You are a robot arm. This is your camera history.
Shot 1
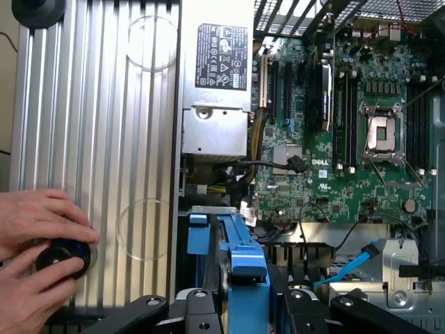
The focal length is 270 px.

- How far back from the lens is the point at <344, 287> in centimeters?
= 34
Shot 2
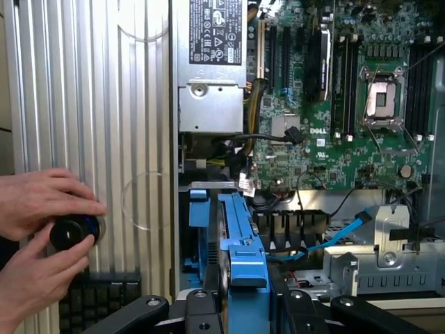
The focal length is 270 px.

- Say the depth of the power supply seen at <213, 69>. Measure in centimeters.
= 26
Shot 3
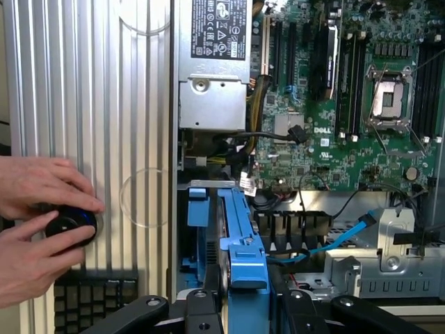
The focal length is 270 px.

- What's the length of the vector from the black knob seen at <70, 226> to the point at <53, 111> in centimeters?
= 17
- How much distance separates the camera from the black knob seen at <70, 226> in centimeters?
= 38
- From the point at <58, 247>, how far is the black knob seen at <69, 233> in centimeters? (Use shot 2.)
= 3
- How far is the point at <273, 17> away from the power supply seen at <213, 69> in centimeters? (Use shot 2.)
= 21
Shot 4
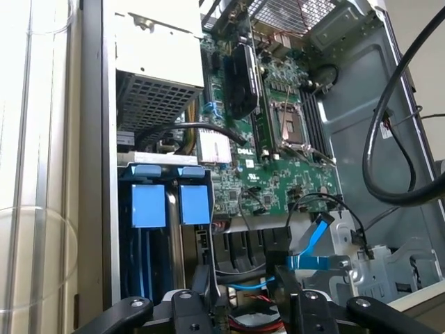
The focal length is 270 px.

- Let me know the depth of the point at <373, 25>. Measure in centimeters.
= 42
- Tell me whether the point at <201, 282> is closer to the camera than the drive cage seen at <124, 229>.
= yes
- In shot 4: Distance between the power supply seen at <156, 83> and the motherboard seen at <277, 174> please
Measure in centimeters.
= 27
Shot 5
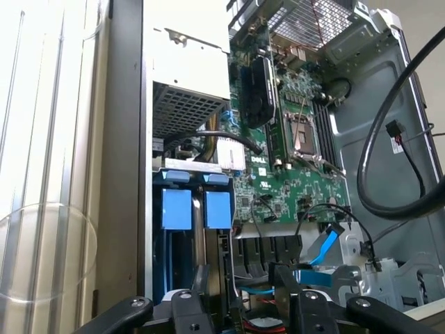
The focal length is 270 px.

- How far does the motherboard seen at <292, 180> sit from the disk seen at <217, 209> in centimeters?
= 27
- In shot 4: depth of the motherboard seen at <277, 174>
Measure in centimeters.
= 42
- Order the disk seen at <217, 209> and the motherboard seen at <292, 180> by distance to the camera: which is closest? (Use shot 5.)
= disk
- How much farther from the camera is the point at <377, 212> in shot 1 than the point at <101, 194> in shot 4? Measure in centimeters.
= 29
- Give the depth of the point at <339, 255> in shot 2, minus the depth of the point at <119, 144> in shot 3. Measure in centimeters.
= -6
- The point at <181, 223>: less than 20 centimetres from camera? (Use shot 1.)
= no
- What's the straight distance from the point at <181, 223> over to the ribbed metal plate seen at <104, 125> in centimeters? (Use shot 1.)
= 24
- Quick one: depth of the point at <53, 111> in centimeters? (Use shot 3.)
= 41
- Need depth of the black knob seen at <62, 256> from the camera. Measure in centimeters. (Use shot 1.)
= 36
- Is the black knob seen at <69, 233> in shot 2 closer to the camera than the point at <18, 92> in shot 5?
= no
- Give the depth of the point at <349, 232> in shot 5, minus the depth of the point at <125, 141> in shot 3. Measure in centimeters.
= -7
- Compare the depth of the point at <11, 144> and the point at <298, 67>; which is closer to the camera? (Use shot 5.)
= point at <11, 144>
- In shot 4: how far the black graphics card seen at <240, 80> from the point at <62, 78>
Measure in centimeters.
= 22
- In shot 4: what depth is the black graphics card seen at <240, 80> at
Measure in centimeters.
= 36
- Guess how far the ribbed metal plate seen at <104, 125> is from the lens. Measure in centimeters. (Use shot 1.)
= 42
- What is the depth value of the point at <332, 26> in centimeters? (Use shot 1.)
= 36
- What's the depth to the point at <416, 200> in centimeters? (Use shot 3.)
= 45
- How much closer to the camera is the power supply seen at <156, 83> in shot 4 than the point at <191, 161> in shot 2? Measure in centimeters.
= 11
